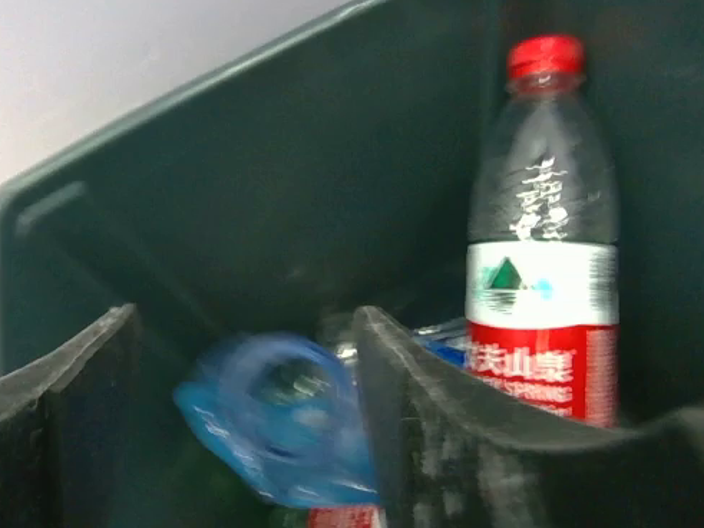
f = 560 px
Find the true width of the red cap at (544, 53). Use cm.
1.9 centimetres
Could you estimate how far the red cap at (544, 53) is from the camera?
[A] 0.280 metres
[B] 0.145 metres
A
